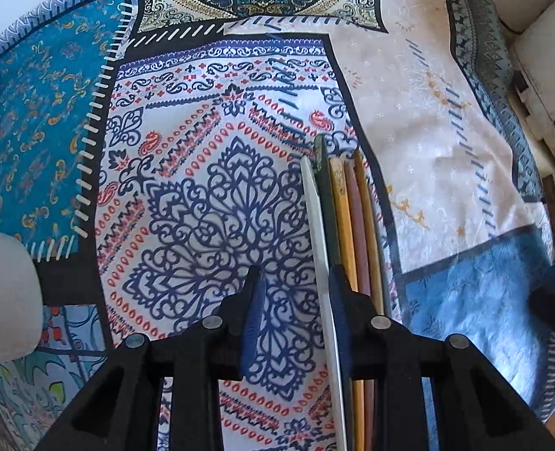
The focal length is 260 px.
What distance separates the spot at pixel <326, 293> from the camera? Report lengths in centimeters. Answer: about 12.7 cm
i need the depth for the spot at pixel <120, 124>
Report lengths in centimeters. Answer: about 13.8 cm
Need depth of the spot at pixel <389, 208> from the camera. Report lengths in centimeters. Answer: about 14.4 cm
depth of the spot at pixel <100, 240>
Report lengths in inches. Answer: about 4.9 in
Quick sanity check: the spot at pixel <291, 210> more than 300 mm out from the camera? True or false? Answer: false
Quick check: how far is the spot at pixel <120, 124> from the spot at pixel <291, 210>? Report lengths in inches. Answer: about 4.8 in
